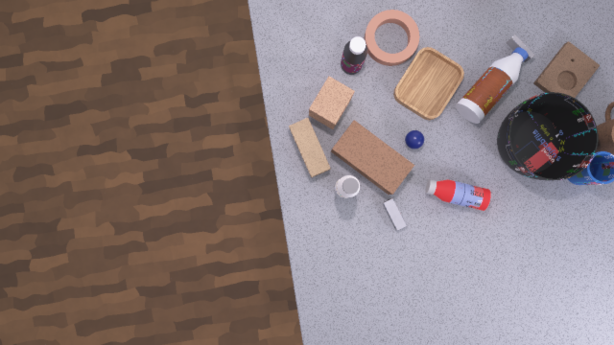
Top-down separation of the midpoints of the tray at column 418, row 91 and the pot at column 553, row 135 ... 249 millimetres
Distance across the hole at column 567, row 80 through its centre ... 42 millimetres
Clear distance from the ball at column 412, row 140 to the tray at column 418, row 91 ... 34 millimetres
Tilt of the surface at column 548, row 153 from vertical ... 90°
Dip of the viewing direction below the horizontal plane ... 87°
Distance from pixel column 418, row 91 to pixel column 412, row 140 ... 117 millimetres
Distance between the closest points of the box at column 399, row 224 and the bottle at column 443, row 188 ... 66 millimetres
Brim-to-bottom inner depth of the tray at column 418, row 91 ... 16 millimetres
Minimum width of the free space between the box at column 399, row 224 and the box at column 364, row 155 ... 9 millimetres
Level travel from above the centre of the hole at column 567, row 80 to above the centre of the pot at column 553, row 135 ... 152 millimetres
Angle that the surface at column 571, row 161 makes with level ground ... 80°
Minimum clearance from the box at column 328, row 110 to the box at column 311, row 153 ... 10 millimetres
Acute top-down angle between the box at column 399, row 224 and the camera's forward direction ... 27°
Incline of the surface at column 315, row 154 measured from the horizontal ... 0°
